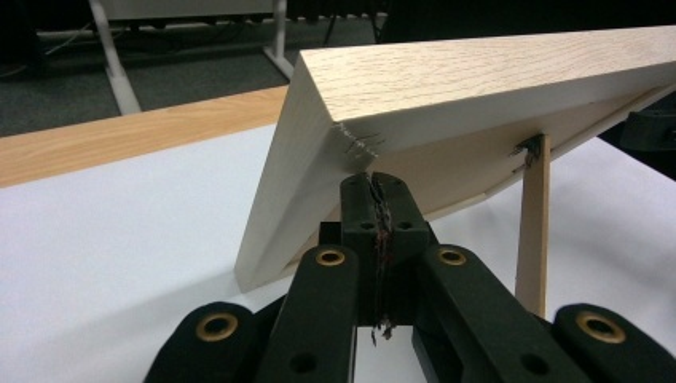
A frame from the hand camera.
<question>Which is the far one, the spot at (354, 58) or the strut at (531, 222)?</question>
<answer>strut at (531, 222)</answer>
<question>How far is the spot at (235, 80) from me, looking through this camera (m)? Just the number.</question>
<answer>1.620</answer>
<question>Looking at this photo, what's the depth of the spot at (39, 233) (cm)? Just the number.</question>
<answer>24.1</answer>
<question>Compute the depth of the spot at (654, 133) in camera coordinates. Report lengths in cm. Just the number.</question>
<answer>20.4</answer>
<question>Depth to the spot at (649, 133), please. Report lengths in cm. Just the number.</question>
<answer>20.5</answer>
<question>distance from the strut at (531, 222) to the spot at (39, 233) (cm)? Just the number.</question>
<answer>31.9</answer>
